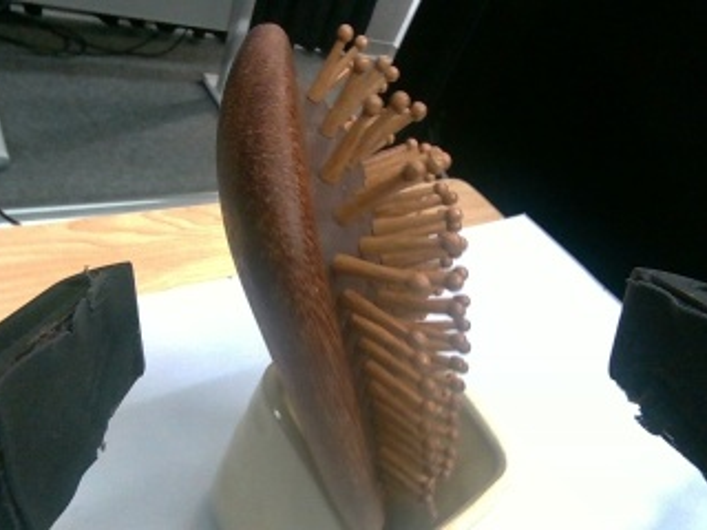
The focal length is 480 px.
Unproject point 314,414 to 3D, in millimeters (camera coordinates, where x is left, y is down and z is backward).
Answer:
(7, 25, -81)

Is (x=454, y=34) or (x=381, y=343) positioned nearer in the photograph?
(x=381, y=343)

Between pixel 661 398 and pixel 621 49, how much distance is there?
4.013 ft

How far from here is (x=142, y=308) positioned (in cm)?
29.3

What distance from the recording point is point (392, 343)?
8.8 centimetres

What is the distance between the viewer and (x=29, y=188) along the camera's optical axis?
1.130 metres

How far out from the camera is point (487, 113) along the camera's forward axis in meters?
1.368

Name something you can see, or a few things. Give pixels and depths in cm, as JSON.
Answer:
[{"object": "cup", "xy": [250, 475], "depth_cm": 17.9}, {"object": "brush", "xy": [303, 277], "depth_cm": 6.5}]

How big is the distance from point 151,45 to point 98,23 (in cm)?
21.0

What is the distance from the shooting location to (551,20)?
3.893 feet

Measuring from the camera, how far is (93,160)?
50.14 inches

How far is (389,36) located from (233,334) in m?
2.551

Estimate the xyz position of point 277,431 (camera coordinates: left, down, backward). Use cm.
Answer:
(2.5, 5.5, -15.7)

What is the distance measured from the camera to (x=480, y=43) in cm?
134.9

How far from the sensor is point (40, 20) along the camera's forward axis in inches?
64.15

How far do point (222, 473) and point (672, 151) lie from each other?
113.1cm

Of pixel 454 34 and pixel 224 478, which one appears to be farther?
pixel 454 34

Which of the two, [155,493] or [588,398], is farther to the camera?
[588,398]
